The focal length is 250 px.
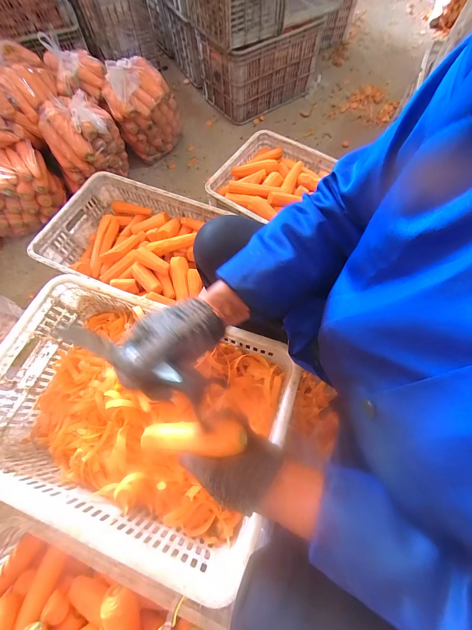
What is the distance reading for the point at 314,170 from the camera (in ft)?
2.849

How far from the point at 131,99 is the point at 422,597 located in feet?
4.933

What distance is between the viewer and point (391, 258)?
0.215m

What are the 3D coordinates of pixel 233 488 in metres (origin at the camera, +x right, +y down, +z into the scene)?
(-0.002, 0.186, 0.272)

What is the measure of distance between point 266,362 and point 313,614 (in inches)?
15.43

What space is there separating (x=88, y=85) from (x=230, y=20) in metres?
0.677

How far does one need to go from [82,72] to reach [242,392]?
150.3 cm

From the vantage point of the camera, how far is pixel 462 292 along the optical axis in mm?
167

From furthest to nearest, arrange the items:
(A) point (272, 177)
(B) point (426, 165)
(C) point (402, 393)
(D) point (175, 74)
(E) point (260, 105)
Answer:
(D) point (175, 74) → (E) point (260, 105) → (A) point (272, 177) → (C) point (402, 393) → (B) point (426, 165)

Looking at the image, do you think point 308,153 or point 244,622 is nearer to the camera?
point 244,622

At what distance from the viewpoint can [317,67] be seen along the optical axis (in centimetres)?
137.0

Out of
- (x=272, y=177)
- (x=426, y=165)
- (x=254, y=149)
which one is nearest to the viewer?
(x=426, y=165)

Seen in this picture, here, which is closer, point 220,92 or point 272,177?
point 272,177

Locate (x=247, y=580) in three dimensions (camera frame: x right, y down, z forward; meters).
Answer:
(0.014, 0.327, 0.312)

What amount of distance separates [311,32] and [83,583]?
6.539 feet

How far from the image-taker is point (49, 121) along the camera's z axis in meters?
0.952

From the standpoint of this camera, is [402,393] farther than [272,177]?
No

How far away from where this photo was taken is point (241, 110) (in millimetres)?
1291

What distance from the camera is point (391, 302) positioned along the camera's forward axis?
21.5 centimetres

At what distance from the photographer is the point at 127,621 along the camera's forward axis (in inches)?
15.43

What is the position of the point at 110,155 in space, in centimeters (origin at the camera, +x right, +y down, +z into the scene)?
(-52.5, -66.8, 105.9)

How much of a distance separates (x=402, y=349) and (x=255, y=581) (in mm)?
328

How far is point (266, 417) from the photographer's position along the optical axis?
534 mm
